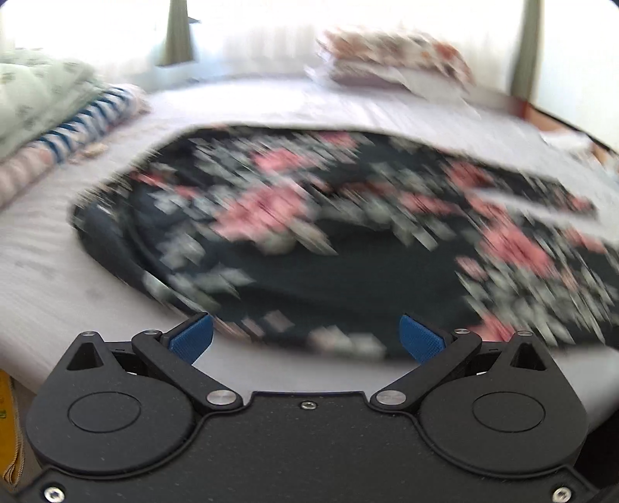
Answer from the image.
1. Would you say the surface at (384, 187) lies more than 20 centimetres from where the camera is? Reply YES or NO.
YES.
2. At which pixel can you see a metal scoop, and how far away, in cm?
I can't see the metal scoop here.
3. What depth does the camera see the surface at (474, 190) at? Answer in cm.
From the look of it, the surface at (474, 190) is 41.2 centimetres from the camera.
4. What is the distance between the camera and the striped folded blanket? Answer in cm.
The camera sees the striped folded blanket at a depth of 52.8 centimetres.
